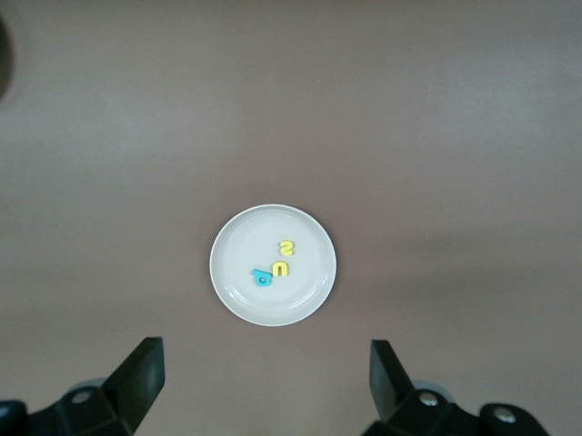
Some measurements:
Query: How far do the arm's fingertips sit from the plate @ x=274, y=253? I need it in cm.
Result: My estimate: 40.5 centimetres.
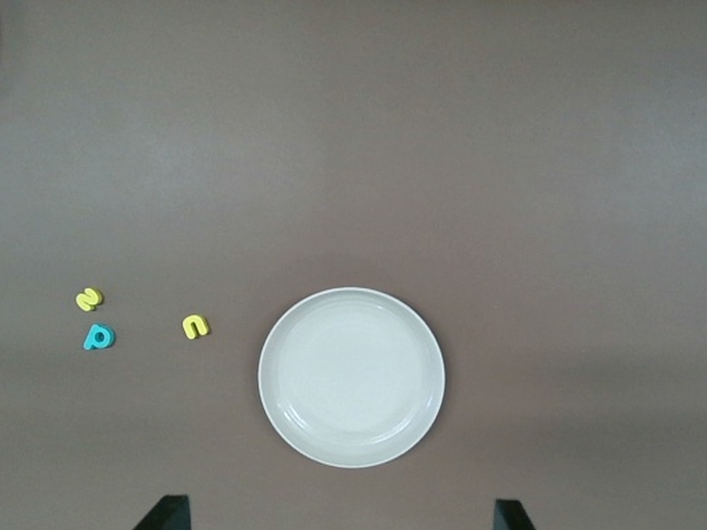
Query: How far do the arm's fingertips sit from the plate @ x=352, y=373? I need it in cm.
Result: My estimate: 40.4 centimetres.
